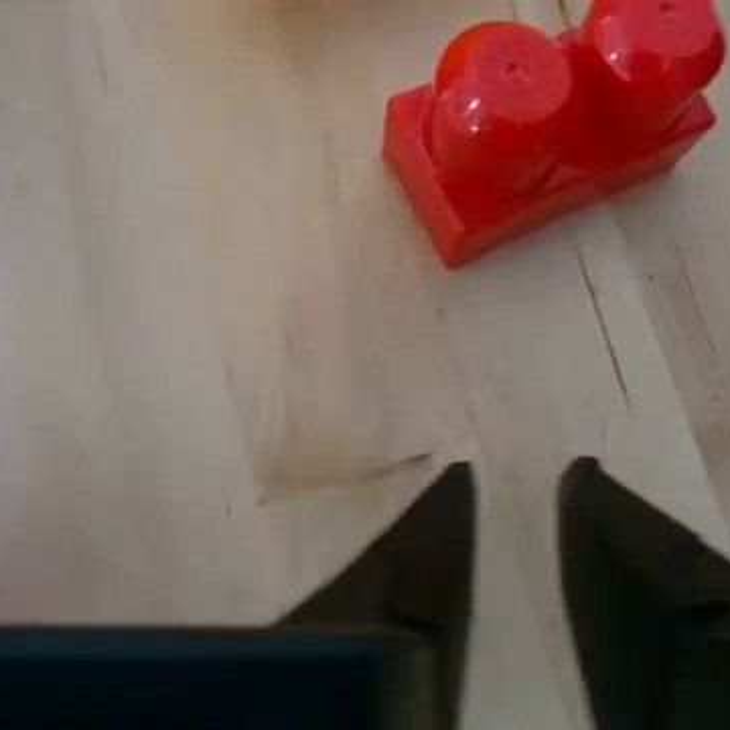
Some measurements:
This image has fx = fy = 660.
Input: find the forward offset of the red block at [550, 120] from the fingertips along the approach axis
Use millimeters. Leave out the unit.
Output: 25
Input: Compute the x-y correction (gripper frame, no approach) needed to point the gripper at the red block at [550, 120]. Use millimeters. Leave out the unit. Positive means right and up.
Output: (6, 57)
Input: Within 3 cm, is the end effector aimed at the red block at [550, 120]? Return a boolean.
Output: false
